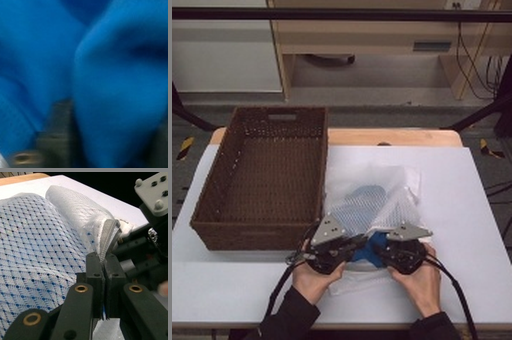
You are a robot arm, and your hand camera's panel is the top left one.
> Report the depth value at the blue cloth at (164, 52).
3.1in.
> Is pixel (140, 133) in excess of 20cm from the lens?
No.
